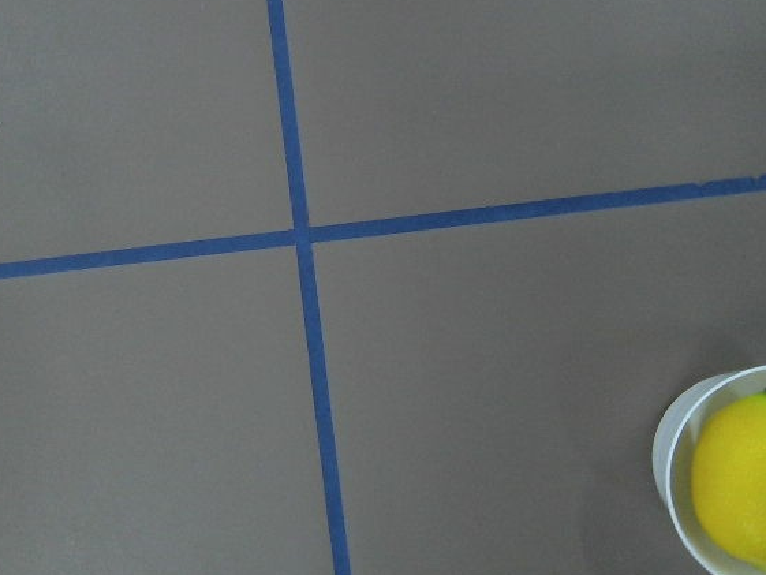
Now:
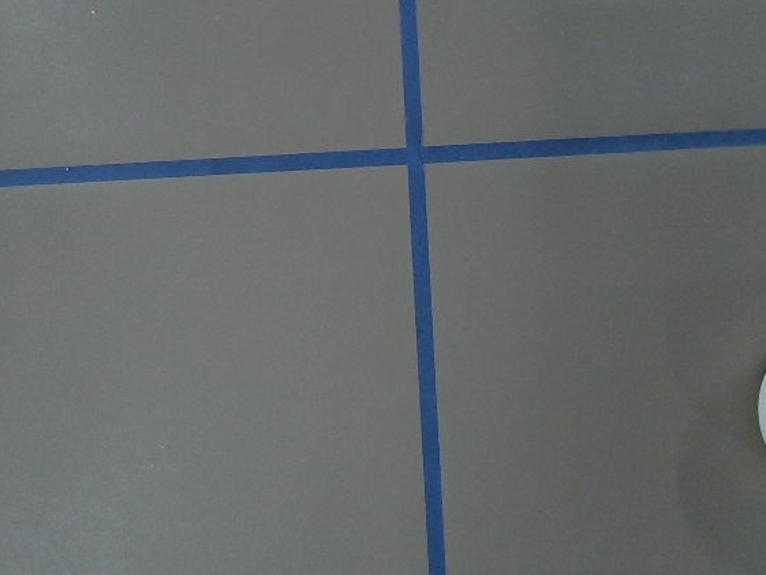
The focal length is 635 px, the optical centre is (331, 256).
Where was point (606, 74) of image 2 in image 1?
[479, 147]
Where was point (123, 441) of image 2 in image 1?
[45, 522]
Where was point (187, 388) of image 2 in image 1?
[102, 469]
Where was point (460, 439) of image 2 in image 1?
[361, 506]
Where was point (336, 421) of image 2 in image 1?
[242, 494]
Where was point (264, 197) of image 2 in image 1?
[163, 284]
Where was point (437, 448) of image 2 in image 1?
[339, 516]
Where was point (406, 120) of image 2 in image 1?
[292, 203]
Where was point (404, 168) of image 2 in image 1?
[293, 249]
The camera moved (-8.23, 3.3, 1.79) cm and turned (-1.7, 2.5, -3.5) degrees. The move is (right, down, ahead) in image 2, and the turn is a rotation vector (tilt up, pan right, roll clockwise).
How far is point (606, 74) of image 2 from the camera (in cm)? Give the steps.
In image 1: (479, 147)
Lens distortion: small
Without the rotation = (479, 147) rotated by (1.7, -2.5, 3.5) degrees = (458, 137)
Shift in x = 458 - 606 = -148 px
Pixels from centre = 458 - 331 = 127 px
Depth = (focal length * move right - pixels from centre * move ahead) / shift = (635 * (-8.23) - 127 * 1.79) / (-148) = (-5226.05 - 227.33) / (-148) = -5453.38 / (-148) = 36.8 cm
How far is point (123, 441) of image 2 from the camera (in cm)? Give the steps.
In image 1: (45, 522)
Lens distortion: small
Without the rotation = (45, 522) rotated by (1.7, -2.5, 3.5) degrees = (-1, 487)
Shift in x = -1 - 123 = -124 px
Pixels from centre = -1 - 331 = -332 px
Depth = (focal length * move right - pixels from centre * move ahead) / shift = (635 * (-8.23) - (-332) * 1.79) / (-124) = (-5226.05 - (-594.28)) / (-124) = -4631.77 / (-124) = 37.4 cm
